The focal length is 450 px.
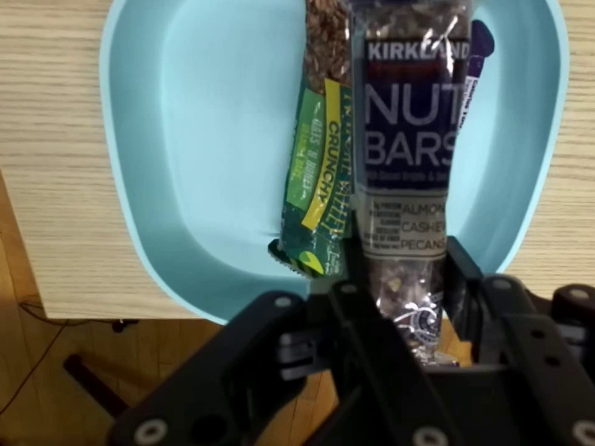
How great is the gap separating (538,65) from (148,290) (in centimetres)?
22.3

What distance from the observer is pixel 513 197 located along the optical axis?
0.722 ft

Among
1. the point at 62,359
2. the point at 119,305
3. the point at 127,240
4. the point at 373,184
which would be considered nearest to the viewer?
the point at 373,184

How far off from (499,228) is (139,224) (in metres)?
0.177

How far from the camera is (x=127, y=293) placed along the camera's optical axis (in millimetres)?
258

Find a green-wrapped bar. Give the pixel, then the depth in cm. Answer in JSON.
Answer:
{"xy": [317, 186], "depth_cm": 20.3}

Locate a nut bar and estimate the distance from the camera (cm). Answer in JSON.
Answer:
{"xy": [408, 124], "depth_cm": 13.5}

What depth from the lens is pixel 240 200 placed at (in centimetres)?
22.8

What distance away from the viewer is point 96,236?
0.240 m

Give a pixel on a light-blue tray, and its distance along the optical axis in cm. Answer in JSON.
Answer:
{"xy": [214, 155], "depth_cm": 21.6}

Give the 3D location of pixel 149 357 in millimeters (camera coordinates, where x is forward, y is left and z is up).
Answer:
(1321, 422, -386)

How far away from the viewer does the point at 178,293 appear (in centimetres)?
23.1

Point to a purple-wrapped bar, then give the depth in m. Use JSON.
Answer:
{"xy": [480, 52], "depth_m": 0.186}

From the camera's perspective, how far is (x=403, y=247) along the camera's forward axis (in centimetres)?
15.0

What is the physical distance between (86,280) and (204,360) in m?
0.182

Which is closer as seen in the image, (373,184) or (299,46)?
(373,184)

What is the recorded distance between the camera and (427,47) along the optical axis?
0.126 m

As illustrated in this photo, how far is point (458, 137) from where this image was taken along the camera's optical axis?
8.37 inches

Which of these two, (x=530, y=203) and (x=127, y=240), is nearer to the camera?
(x=530, y=203)

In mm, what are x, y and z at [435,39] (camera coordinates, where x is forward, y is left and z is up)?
(125, -38, 51)

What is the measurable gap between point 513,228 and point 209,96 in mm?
157
